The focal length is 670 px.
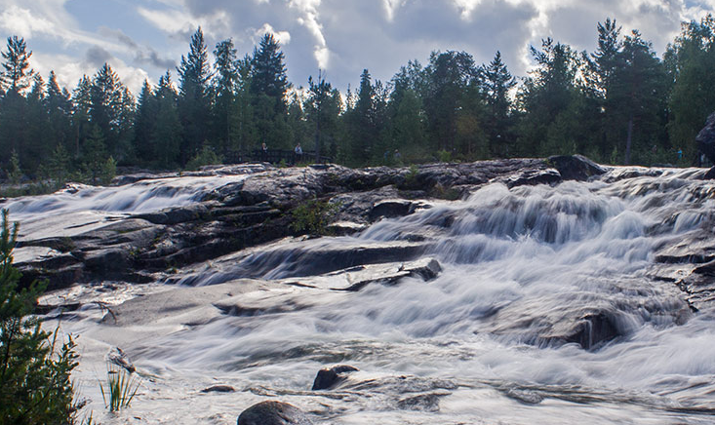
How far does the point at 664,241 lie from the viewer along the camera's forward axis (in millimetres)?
13494

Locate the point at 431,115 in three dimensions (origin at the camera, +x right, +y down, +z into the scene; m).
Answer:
(7.28, -9.45, 64.42)

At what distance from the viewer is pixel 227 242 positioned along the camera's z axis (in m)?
18.7

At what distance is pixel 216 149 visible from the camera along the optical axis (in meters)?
80.9

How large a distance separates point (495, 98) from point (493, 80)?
566cm

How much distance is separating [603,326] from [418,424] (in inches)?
179

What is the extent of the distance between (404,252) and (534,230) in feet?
11.1

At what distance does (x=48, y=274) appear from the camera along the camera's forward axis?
51.0 ft

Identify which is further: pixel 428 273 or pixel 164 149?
pixel 164 149

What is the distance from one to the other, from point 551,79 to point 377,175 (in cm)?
3990

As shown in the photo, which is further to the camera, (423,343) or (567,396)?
(423,343)

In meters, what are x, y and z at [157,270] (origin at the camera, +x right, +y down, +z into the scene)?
(-4.79, 1.37, 17.38)

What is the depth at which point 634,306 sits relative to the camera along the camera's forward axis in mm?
10270

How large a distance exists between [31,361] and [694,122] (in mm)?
45345

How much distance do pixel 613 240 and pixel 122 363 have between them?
10.2 meters

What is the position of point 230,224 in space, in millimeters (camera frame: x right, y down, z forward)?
(-3443, 296, 19438)

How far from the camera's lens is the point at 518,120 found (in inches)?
2339

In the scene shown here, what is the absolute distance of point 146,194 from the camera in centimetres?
2466

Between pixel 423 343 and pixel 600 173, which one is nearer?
pixel 423 343

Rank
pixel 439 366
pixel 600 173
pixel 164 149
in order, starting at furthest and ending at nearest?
pixel 164 149 → pixel 600 173 → pixel 439 366

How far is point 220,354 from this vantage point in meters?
10.2

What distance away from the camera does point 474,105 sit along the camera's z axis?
5364cm

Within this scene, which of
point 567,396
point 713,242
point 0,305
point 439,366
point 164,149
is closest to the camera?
point 0,305
